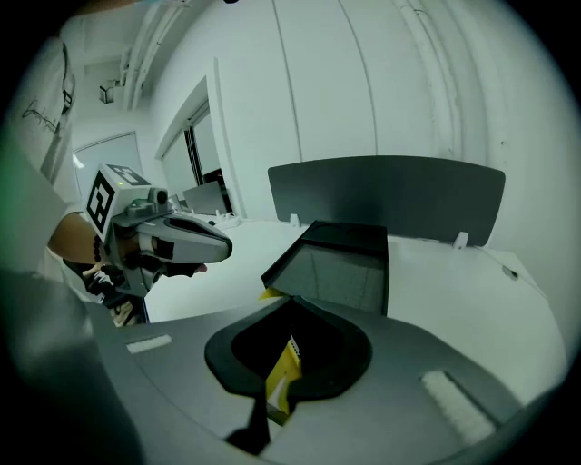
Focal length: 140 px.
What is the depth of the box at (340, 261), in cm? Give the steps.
Physical span ≈ 20.8 cm
Endpoints: (286, 250), (388, 272)
Span in the image = √((388 - 286)² + (272 - 250)²) = 104 px
Depth = focal length · physical span / span in the image = 140 · 20.8 / 104 = 28.0 cm
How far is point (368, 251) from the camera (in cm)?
25.8
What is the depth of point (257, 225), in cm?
66.4
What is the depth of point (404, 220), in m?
0.344
